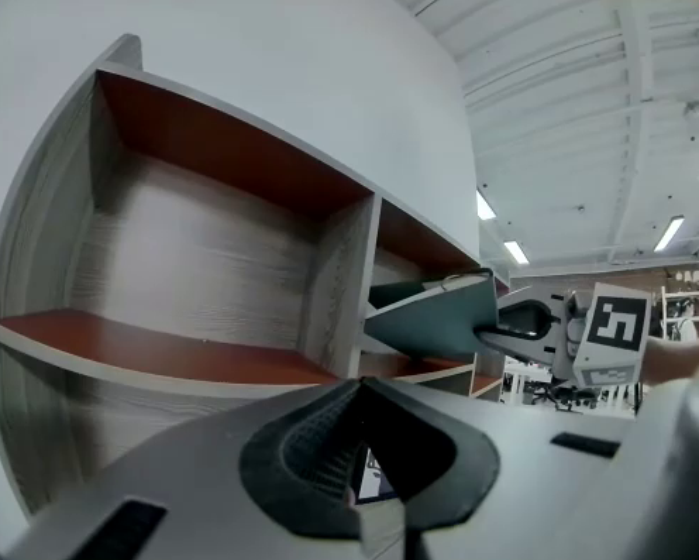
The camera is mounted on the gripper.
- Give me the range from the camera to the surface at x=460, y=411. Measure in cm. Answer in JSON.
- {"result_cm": 7.0}
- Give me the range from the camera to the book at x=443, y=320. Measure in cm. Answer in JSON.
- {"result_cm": 23.7}
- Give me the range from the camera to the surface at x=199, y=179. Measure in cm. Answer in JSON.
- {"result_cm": 22.8}
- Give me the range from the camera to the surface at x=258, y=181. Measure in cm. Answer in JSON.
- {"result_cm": 23.5}
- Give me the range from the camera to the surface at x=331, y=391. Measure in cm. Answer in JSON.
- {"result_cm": 9.6}
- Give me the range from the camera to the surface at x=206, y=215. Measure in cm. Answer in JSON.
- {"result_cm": 23.6}
